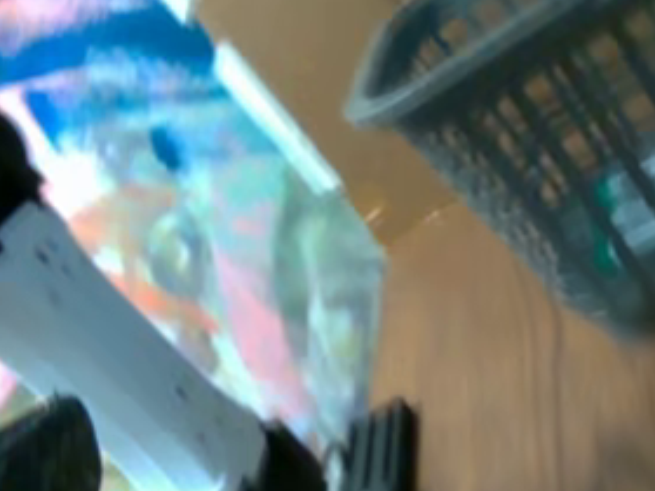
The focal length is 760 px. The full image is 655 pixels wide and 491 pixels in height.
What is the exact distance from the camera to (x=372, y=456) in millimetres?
659

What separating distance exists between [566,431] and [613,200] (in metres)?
0.18

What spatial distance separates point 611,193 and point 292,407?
796mm

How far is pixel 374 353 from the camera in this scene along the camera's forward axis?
842 mm

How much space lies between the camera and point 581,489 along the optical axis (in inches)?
20.02

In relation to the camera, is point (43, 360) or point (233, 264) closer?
point (43, 360)

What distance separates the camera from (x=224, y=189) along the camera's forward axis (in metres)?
1.05

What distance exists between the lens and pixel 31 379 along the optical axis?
1.392 ft

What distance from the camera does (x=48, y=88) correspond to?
101.0 centimetres

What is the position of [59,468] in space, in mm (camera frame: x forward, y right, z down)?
(97, -30, 25)

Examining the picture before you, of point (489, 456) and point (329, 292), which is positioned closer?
point (489, 456)

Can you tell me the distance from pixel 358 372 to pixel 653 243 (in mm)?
701

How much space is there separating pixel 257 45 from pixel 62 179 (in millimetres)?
327

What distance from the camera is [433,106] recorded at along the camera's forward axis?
17.90 inches

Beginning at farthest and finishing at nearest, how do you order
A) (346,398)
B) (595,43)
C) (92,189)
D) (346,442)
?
1. (346,398)
2. (92,189)
3. (346,442)
4. (595,43)

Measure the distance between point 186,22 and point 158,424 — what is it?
626 mm

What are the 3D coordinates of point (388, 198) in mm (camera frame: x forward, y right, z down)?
(1020, 84, -63)

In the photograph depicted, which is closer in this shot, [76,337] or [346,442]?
[76,337]

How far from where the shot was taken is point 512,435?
1.949 feet

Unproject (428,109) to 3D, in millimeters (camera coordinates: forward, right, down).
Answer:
(455, 62, -83)

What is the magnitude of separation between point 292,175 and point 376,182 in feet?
0.37

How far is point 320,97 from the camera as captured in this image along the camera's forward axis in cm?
96.8

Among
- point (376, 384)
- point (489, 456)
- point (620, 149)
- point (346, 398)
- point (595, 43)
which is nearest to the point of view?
point (595, 43)
